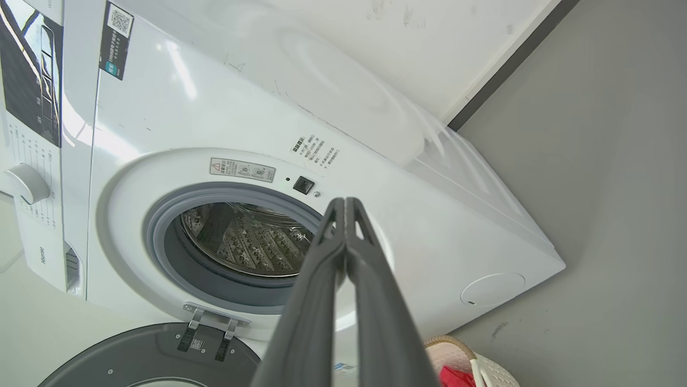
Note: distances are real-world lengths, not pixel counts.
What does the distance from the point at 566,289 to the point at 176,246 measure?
27.82 inches

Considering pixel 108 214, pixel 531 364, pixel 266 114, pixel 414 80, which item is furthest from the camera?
pixel 414 80

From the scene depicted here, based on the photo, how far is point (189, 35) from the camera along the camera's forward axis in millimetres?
245

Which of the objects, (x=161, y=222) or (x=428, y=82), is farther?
(x=428, y=82)

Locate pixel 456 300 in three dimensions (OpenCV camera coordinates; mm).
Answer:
(216, 207, 494)

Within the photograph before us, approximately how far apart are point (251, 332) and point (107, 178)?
0.445m

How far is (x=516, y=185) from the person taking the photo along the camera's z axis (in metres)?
0.631

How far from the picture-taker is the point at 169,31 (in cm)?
23.4

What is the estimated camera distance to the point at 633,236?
39.7cm

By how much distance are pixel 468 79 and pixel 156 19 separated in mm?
843

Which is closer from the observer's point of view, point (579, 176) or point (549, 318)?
point (549, 318)

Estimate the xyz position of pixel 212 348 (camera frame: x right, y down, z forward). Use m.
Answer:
(-0.261, 0.320, 0.525)

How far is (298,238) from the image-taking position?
875 millimetres

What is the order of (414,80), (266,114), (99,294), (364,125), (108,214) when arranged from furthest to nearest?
(414,80) > (99,294) > (108,214) > (364,125) > (266,114)

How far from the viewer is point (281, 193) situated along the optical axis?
36.7 cm

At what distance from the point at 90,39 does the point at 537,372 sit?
2.453 ft

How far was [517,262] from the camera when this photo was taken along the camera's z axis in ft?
1.406

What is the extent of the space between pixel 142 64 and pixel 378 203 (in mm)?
294

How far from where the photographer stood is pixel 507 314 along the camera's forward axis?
1.688 ft

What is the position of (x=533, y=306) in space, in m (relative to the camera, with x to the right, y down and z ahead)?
(0.359, 0.217, 0.482)

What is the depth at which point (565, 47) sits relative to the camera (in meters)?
0.670

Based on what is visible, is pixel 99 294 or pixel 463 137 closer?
pixel 99 294

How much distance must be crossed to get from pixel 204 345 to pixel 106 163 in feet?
1.313
